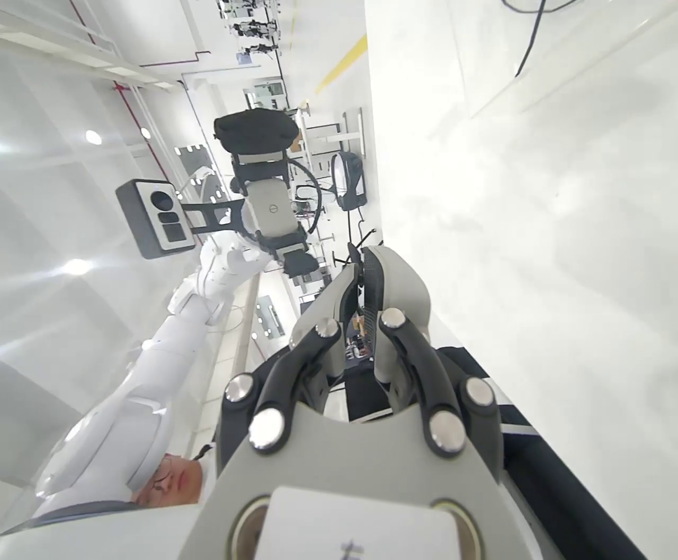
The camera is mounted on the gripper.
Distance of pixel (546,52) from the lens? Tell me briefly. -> 0.148 meters.
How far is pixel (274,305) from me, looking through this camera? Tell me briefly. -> Somewhere near 5.484 meters.
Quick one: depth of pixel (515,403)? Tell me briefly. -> That's 0.246 meters.
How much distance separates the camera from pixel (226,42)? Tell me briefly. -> Close to 4.798 meters.
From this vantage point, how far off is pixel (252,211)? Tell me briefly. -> It's roughly 0.238 meters from the lens.
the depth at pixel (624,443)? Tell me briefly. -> That's 0.151 meters.
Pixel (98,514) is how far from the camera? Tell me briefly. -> 0.265 meters, roughly.
